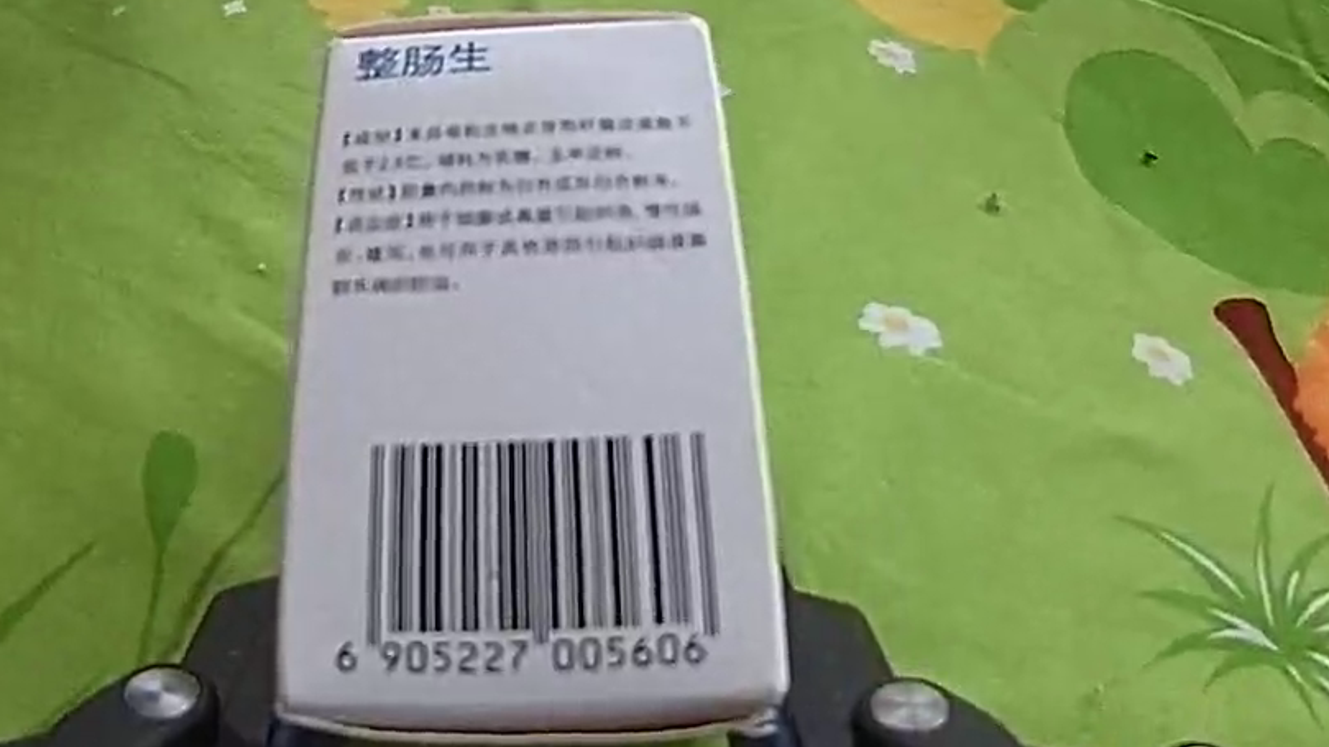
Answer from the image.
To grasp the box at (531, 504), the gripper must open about 38mm.
